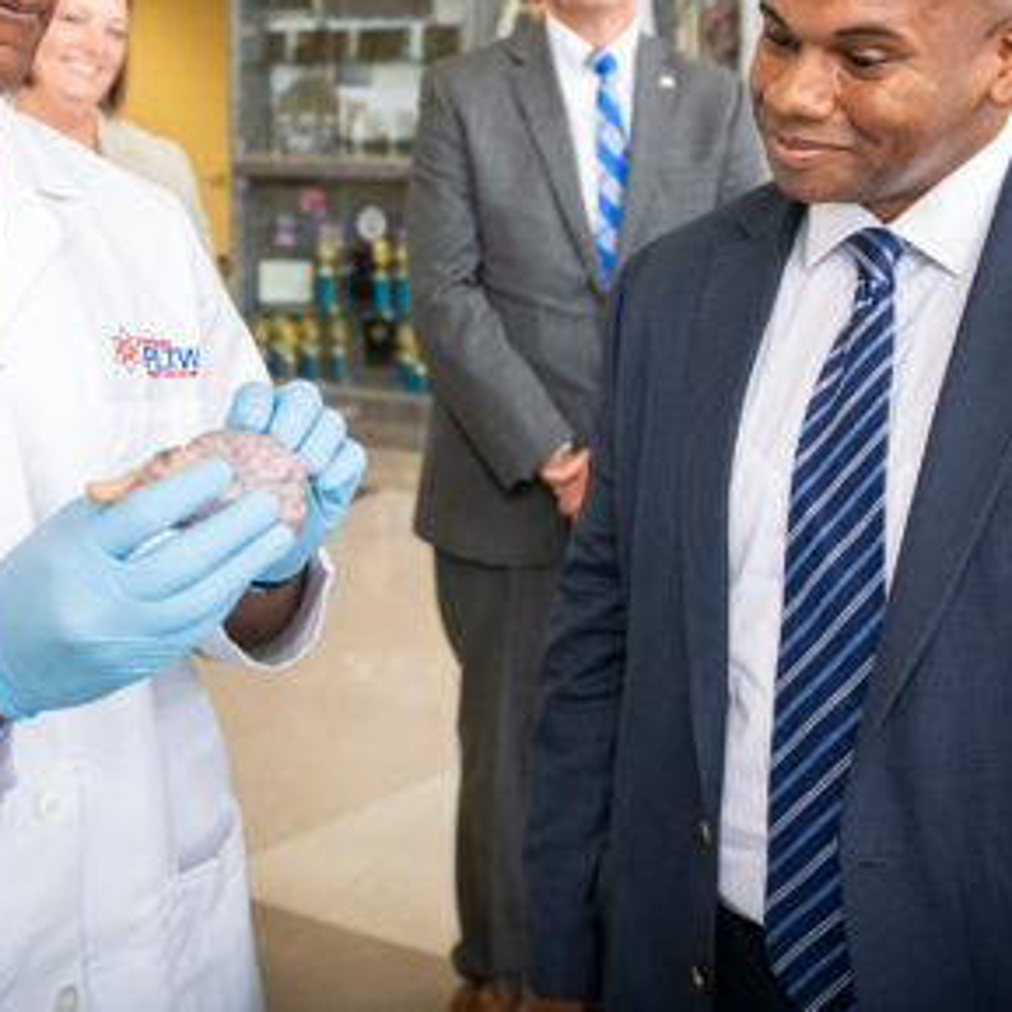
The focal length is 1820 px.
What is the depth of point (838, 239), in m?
1.242
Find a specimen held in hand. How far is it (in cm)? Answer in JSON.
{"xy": [243, 463], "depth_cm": 108.1}
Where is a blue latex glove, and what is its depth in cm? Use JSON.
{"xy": [117, 590], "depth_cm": 97.2}
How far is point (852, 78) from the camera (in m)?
1.175
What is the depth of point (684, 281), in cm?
131.6
